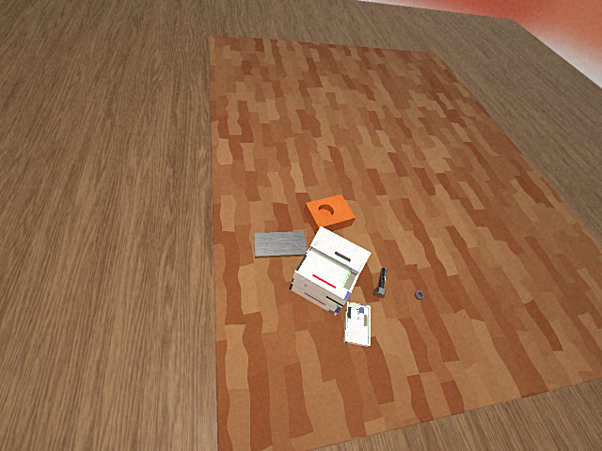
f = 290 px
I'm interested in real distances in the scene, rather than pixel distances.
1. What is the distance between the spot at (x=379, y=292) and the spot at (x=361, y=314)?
About 5.4cm
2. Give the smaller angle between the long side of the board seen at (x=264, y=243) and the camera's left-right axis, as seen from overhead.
About 8 deg
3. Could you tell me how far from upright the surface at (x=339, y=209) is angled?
About 89 deg
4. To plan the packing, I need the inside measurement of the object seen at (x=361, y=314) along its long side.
About 6.7cm
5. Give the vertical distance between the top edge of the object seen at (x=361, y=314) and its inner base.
About 0.8cm
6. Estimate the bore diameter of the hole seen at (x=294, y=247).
About 1.7cm
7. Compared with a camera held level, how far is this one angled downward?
About 54 deg
